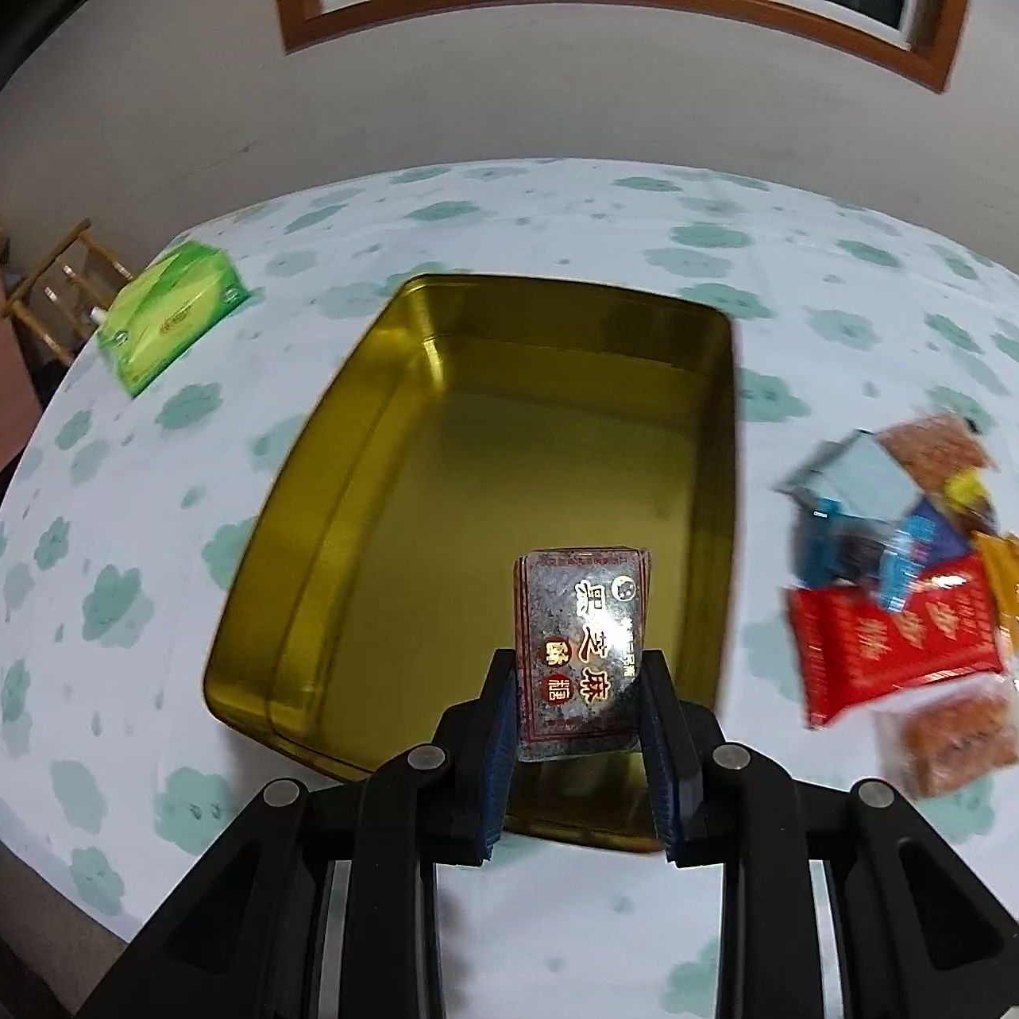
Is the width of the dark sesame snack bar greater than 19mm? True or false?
true
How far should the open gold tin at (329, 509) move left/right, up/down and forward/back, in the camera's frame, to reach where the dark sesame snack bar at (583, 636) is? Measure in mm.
right: 116mm; down: 37mm; back: 91mm
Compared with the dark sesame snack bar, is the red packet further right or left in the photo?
right
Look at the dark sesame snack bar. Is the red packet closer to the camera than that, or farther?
farther
